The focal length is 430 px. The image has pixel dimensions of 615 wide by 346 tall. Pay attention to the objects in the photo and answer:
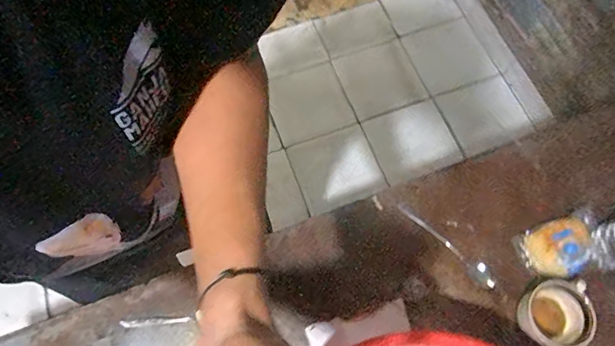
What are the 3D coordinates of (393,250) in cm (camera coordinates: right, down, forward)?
(14.2, 12.6, 70.8)

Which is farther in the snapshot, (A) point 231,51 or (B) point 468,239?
(B) point 468,239

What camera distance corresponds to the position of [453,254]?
0.70 meters

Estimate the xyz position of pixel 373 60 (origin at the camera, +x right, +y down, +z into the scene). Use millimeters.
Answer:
(279, -471, 1817)

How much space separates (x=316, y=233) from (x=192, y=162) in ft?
1.32

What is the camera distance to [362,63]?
1832mm

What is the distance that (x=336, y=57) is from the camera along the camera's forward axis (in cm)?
186.5

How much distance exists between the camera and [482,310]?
66.9cm

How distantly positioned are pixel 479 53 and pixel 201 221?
5.821 ft

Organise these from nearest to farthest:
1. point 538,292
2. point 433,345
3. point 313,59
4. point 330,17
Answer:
point 433,345
point 538,292
point 313,59
point 330,17

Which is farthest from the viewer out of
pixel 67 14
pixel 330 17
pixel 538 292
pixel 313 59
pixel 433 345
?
pixel 330 17

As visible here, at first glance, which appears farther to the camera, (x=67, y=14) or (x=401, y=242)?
(x=401, y=242)

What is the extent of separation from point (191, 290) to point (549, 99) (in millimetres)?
1462

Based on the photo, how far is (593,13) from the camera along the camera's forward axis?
4.252ft

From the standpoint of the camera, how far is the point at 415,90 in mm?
1754

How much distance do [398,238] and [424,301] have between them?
0.10 m

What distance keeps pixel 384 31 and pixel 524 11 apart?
520 mm

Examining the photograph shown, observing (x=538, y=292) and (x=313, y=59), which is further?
(x=313, y=59)

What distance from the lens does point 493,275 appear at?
2.250ft

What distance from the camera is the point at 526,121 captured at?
1.72 metres

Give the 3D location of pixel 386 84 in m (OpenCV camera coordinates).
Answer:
(0.327, -0.369, 1.800)

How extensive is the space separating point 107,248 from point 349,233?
0.42 metres

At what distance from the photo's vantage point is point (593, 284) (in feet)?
2.20
